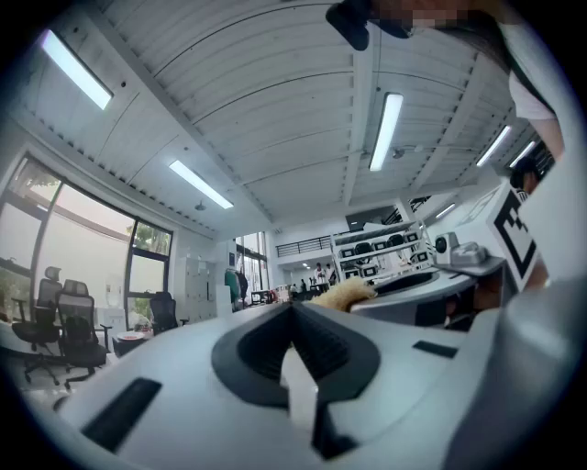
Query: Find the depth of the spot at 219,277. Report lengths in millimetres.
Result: Looks like 3240 mm.
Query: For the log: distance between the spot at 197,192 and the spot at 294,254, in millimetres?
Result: 3283 mm or so.
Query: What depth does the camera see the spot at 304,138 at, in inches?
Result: Close to 63.1 in.
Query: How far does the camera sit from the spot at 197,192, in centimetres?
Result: The camera is 220.3 cm from the spot at 197,192.
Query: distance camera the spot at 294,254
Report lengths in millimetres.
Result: Roughly 4507 mm from the viewpoint.
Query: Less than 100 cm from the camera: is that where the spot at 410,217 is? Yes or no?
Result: No.
